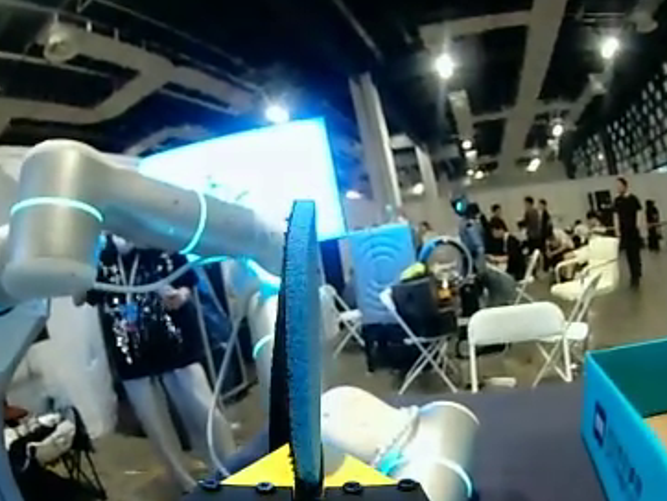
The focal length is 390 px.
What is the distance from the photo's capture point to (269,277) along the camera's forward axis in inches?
26.00

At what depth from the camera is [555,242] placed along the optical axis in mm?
5375

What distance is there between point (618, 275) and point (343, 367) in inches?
102.11

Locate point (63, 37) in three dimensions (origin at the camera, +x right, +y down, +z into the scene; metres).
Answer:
(-3.080, -2.676, 3.258)

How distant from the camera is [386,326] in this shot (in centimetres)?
317.9

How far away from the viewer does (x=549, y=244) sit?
17.690 feet

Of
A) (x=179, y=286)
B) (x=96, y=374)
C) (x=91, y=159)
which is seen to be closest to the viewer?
(x=91, y=159)

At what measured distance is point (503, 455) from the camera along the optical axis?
50.6cm

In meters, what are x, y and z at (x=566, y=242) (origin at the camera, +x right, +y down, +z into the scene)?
(3.628, -0.237, 5.280)

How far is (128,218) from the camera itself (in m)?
0.45

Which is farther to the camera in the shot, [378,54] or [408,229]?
[378,54]

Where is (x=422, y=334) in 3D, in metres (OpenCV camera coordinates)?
(0.639, 0.582, 2.656)

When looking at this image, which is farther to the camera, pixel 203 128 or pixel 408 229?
pixel 203 128

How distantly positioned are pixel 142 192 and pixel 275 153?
4.927 feet

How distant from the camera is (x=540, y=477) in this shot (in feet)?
1.38

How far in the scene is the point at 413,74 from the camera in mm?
6177

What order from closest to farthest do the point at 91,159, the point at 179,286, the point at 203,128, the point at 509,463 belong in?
the point at 91,159
the point at 509,463
the point at 179,286
the point at 203,128

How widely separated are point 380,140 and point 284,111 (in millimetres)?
1616

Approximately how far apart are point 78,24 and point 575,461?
5.40 metres

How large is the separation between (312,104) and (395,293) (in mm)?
4379

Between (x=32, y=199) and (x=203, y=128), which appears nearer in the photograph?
(x=32, y=199)

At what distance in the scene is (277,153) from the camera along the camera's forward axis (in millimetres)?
1907

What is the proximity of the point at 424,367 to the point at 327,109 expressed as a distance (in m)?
4.65
